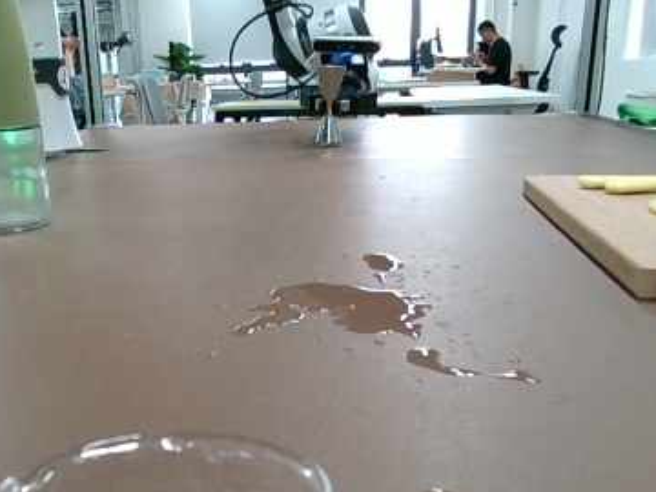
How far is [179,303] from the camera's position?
380 mm

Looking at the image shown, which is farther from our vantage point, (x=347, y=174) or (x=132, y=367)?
(x=347, y=174)

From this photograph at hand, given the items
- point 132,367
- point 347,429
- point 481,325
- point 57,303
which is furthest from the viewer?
point 57,303

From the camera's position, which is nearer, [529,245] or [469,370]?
[469,370]

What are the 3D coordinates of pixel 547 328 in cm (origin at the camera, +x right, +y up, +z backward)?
(10.2, -4.0, -34.3)

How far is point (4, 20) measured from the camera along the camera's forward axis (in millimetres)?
542

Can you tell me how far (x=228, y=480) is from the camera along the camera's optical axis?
0.200m

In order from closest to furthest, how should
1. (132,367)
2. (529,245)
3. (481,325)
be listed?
(132,367)
(481,325)
(529,245)

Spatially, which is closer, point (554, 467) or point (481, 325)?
point (554, 467)

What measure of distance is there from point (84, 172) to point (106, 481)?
76.7 centimetres

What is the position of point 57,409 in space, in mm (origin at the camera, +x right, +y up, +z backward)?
(-103, -62, -255)

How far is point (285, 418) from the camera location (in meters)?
0.252

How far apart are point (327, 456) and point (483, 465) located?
4.9 cm

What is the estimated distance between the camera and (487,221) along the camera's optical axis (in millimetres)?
580

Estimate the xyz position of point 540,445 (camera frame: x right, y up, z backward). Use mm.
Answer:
(69, -66, -236)

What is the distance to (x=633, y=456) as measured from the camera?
0.231 m

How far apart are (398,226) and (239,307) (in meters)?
0.223

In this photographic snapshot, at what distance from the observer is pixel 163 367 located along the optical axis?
0.295 meters

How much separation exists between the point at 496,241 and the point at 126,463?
1.197 feet

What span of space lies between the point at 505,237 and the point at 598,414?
27.4 centimetres

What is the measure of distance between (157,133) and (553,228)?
3.396 feet

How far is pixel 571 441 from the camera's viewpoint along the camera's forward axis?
239 mm

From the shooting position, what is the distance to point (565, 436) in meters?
0.242
